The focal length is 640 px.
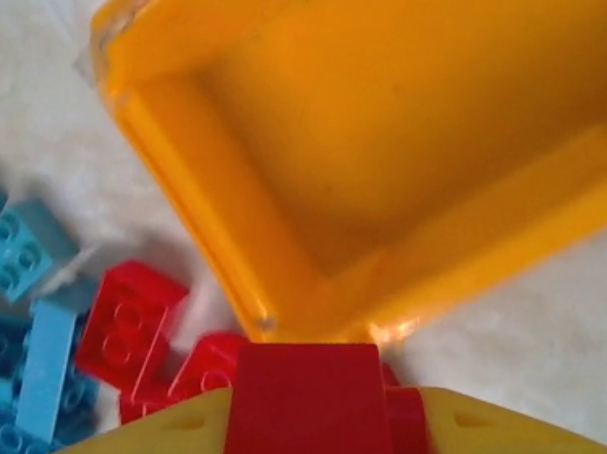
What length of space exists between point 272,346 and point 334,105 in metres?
0.17

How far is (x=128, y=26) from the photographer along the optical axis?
0.586ft

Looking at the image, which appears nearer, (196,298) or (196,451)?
(196,451)

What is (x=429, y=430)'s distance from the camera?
0.258 ft

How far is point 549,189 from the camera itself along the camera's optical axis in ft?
0.58

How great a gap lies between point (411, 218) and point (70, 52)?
0.16 metres

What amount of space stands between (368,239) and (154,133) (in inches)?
3.53

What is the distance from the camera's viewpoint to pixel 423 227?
239mm

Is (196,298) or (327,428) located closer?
(327,428)

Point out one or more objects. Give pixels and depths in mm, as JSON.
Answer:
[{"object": "orange bin", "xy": [444, 62], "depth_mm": 224}, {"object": "red brick", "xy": [308, 425], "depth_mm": 77}]

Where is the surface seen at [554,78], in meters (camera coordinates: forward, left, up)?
(0.215, -0.087, 0.051)

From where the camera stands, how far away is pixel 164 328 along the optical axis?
0.27m

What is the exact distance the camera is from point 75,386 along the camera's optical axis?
0.941ft

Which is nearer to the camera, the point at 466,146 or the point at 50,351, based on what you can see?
the point at 466,146

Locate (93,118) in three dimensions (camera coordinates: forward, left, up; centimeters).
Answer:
(27.5, 9.1, 4.7)

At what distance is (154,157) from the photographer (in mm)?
223

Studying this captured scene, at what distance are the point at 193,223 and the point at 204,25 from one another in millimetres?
69

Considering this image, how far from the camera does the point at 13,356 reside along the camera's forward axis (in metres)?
0.29
